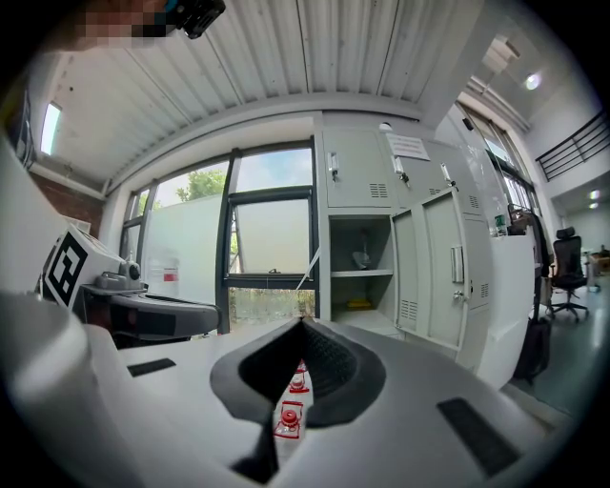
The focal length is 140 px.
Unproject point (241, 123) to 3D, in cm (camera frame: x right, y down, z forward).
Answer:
(-66.9, -133.2, 118.9)

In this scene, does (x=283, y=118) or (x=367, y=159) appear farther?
(x=283, y=118)

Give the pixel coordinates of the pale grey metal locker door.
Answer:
[439, 271]

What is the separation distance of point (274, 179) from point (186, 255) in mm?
1370

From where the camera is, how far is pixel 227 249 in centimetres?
131.0

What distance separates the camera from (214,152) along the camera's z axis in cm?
144.4

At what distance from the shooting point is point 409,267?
1.359 feet

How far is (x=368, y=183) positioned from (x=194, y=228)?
5.959ft

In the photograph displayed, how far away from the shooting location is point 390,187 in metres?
0.505

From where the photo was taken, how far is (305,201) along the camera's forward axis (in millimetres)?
1369

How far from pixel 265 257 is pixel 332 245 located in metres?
0.826

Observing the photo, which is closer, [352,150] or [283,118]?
[352,150]

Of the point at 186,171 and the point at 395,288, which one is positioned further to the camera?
the point at 186,171

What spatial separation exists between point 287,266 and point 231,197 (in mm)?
911

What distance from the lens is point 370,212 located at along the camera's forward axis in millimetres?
500

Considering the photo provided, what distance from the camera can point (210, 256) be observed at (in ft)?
4.569

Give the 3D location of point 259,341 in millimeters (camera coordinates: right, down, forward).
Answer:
(-23, 49, 66)

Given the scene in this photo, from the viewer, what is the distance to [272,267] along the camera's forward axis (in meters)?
1.426
